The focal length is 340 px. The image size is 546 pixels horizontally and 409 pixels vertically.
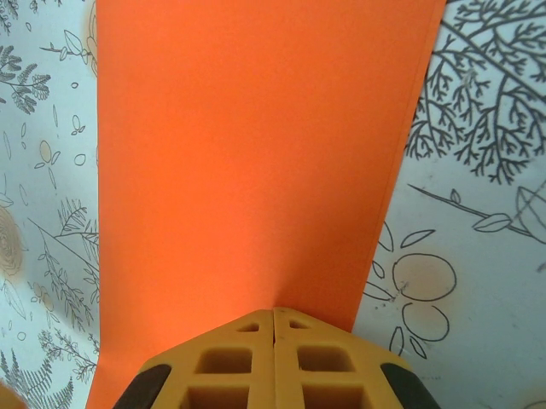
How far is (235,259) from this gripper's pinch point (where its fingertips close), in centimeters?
2.2

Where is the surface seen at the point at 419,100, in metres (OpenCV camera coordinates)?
(0.029, -0.020, 0.066)

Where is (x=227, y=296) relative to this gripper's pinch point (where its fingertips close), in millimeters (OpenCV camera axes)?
(-14, -7, 7)

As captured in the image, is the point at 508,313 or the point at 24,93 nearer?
the point at 508,313

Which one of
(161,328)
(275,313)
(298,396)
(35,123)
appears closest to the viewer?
(298,396)

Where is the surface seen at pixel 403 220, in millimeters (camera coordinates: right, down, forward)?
(28, 3, 71)

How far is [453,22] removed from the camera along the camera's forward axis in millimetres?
61

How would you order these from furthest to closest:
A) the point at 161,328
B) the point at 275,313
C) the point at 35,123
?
the point at 35,123 → the point at 161,328 → the point at 275,313

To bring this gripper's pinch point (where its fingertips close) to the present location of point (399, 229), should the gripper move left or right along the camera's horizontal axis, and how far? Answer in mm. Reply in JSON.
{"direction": "right", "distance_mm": 27}

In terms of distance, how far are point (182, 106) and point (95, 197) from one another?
6.0 cm

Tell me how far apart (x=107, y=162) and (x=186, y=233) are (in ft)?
0.14

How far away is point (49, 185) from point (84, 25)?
70 mm

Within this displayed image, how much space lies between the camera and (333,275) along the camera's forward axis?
8.2 centimetres

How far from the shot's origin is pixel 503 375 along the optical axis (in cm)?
6.7

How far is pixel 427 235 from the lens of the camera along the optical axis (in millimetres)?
70

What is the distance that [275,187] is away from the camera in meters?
0.09

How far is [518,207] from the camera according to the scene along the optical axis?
0.06m

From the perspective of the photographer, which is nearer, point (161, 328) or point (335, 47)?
point (335, 47)

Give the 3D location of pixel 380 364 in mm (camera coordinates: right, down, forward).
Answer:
(20, 31, 64)

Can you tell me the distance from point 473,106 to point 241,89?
0.168 ft

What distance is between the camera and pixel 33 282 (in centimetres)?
17.2

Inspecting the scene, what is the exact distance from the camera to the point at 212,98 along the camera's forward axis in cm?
8.9

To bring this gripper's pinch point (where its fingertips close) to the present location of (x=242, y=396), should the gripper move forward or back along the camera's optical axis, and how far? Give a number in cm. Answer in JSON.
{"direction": "back", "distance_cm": 3.4}

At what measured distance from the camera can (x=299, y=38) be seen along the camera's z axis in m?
0.07

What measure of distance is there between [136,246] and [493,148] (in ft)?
0.36

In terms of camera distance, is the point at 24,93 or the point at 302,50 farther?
the point at 24,93

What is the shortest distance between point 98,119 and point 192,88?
4.7cm
